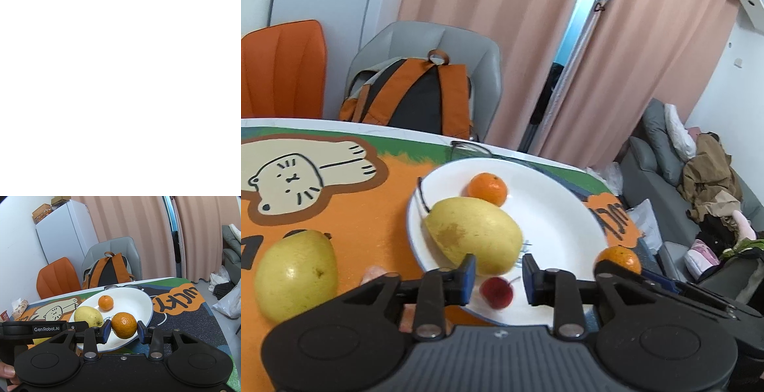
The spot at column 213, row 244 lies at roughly 1.11 meters from the camera.
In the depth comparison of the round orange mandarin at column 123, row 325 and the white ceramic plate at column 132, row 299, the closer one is the round orange mandarin.
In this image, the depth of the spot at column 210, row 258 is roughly 1.23 meters.
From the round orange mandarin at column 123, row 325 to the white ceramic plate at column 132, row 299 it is 0.17 meters.
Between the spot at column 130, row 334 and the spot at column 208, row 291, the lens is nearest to the spot at column 130, row 334.
